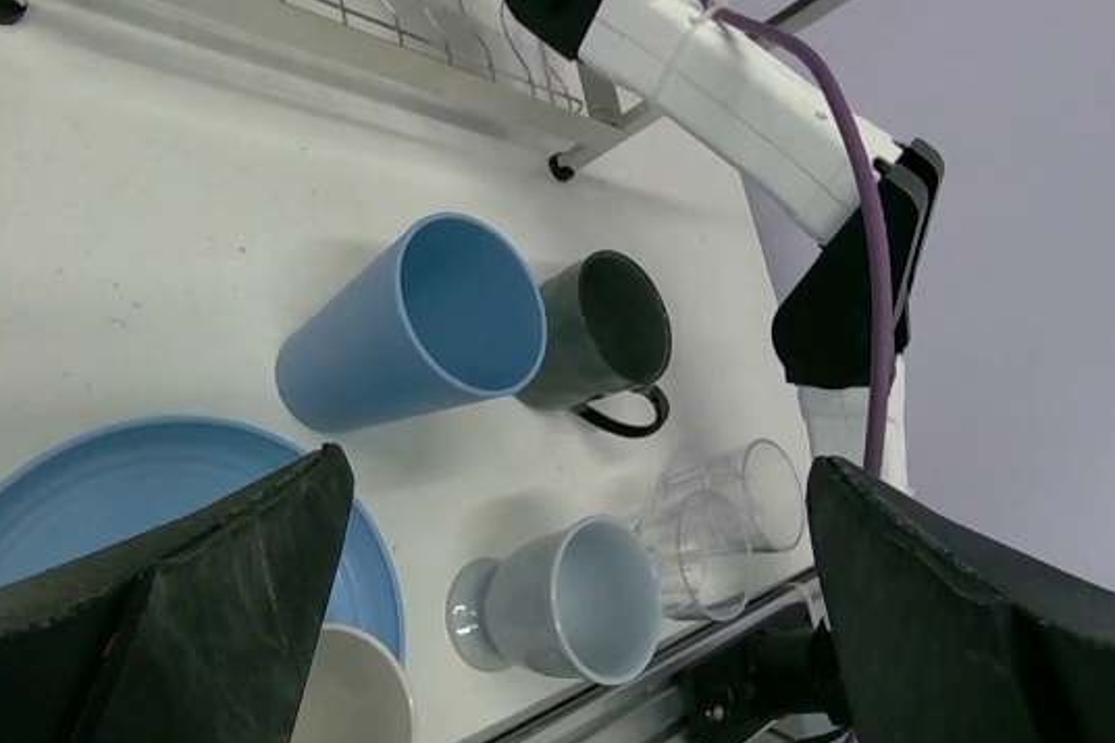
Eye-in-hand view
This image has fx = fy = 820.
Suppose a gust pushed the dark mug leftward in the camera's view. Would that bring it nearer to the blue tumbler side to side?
Yes.
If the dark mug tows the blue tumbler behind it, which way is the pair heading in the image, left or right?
Right.
